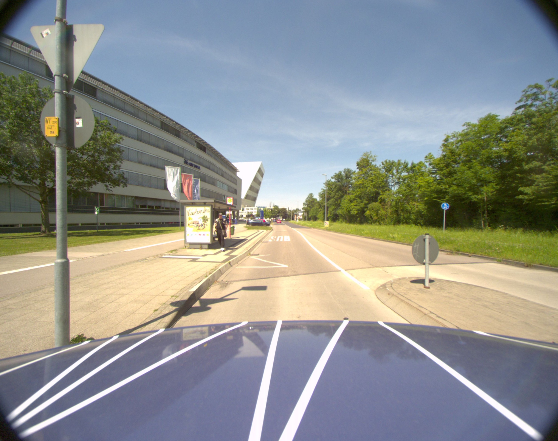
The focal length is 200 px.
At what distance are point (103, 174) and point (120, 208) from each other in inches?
510

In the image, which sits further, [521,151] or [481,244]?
[521,151]

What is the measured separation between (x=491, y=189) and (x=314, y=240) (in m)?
15.5

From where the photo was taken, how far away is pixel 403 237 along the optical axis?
14.5 m

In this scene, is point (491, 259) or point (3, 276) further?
point (491, 259)

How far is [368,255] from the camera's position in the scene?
381 inches

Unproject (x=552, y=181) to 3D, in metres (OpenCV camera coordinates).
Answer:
(17.36, -2.63, 12.50)

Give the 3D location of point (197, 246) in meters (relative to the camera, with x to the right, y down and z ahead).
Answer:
(-3.89, 1.13, 9.30)

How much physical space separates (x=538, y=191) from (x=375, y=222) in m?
25.5

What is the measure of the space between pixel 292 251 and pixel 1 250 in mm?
13169

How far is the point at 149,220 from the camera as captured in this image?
30.5 metres

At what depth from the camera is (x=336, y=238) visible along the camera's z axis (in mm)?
18496

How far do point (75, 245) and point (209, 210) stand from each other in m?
8.02

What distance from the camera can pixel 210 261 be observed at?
24.9ft

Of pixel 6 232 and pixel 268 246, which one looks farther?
pixel 6 232

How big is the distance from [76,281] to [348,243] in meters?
13.6

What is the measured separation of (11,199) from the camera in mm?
18957

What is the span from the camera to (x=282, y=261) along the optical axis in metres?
8.40

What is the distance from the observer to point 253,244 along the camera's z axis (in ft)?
42.0

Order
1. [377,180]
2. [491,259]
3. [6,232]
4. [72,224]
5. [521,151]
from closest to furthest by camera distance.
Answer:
[491,259]
[521,151]
[6,232]
[72,224]
[377,180]

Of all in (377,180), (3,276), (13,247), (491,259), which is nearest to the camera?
(3,276)

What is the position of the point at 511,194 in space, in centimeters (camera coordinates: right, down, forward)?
(1949, -237, 1653)

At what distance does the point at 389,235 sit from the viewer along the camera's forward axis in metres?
16.1
